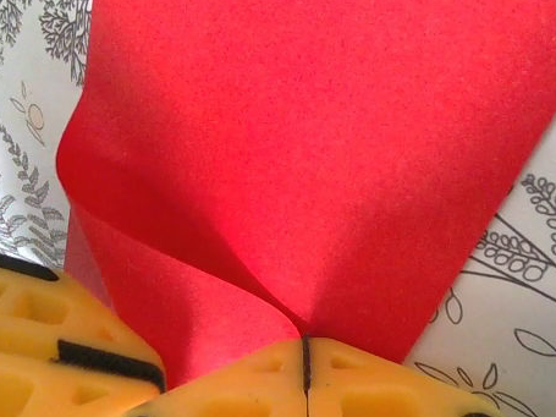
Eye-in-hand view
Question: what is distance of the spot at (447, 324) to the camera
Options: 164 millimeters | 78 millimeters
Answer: 78 millimeters

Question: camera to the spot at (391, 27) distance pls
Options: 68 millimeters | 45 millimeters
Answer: 68 millimeters

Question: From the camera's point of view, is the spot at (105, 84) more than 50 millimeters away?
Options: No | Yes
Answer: Yes

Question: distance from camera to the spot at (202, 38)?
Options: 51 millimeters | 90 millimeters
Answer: 90 millimeters

